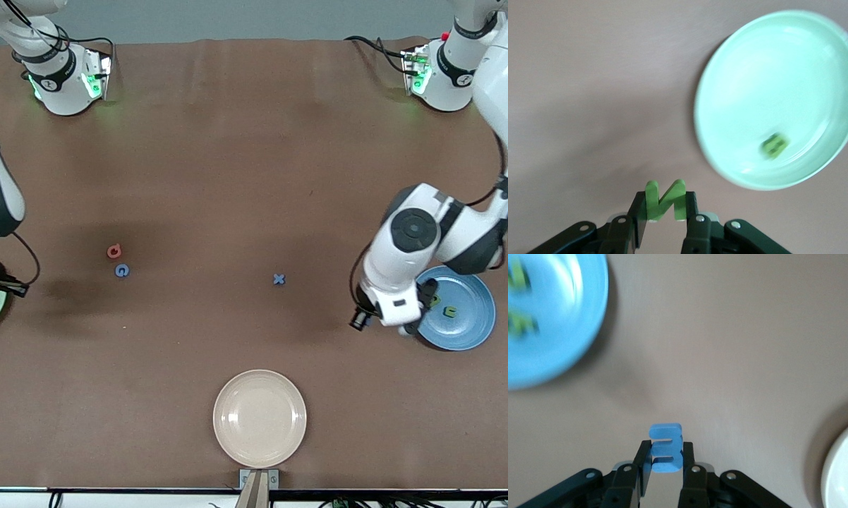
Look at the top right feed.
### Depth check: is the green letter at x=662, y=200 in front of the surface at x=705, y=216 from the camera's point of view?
No.

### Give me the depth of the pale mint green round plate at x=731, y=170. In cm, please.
About 24.3 centimeters.

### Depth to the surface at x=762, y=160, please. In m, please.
About 0.260 meters.

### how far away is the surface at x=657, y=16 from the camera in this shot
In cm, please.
About 21.1 centimeters.

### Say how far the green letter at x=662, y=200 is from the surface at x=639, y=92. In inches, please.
About 5.0 inches.

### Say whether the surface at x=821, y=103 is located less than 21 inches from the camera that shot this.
Yes.

